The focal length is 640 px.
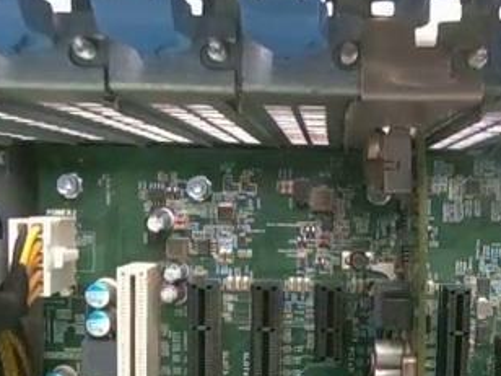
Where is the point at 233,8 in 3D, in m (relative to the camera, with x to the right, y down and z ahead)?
(-0.002, -0.027, 0.101)

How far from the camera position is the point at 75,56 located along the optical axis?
0.11 meters

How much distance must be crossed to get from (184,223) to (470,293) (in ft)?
0.31

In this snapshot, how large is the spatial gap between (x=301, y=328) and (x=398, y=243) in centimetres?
4.2

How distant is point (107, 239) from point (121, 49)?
0.402ft

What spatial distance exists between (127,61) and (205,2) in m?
0.01

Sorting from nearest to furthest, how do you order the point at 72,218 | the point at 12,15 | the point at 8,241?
the point at 12,15 → the point at 8,241 → the point at 72,218

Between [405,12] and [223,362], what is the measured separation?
0.480ft

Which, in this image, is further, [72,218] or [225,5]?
[72,218]

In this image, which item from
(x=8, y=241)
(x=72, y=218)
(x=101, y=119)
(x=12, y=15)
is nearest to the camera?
(x=12, y=15)

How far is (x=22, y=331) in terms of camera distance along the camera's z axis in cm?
20.5

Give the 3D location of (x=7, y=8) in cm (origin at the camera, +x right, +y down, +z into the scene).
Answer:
(-3.2, -2.4, 9.5)

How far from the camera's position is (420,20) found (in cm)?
9.9

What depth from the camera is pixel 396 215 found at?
0.21m

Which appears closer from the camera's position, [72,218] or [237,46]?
[237,46]

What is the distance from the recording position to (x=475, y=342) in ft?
0.66

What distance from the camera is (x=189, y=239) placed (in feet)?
0.70

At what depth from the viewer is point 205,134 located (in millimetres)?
179

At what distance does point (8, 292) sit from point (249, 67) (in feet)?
0.34

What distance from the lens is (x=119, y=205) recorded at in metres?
0.22

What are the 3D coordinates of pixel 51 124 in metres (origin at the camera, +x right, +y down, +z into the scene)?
(-0.047, -0.015, 0.165)

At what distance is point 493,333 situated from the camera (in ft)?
0.66
